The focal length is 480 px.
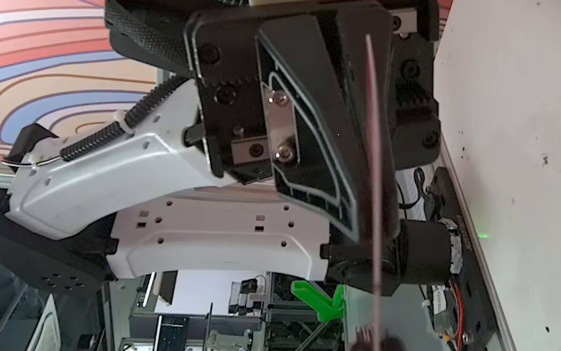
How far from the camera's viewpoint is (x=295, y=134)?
0.588 feet

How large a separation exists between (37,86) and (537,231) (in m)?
0.70

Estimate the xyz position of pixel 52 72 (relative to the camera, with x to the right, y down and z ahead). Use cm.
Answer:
(-31.3, -14.3, 75.4)

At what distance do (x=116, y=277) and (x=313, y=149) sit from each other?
13.98 inches

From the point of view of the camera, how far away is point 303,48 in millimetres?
160

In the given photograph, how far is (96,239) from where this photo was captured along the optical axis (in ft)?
1.51

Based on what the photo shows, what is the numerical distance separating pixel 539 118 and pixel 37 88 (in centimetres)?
68.8

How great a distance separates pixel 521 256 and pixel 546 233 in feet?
0.14

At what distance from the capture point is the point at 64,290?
0.46m

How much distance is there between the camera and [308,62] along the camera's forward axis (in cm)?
15.6

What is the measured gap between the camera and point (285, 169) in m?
0.18

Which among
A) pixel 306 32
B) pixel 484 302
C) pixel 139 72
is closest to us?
pixel 306 32

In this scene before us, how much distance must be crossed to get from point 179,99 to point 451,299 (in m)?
0.34

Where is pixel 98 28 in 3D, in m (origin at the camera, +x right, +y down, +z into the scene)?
(-0.241, -0.192, 0.703)

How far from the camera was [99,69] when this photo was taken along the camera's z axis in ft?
2.46

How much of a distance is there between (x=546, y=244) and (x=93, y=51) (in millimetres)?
632

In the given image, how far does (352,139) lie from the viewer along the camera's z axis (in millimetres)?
137

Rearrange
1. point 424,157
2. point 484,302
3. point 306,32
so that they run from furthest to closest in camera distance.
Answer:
point 484,302 → point 424,157 → point 306,32

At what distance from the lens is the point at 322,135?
145 mm

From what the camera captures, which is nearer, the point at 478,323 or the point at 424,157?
the point at 424,157

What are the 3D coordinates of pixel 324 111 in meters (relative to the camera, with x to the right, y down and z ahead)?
(0.014, -0.018, 0.145)

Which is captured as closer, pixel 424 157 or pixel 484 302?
pixel 424 157
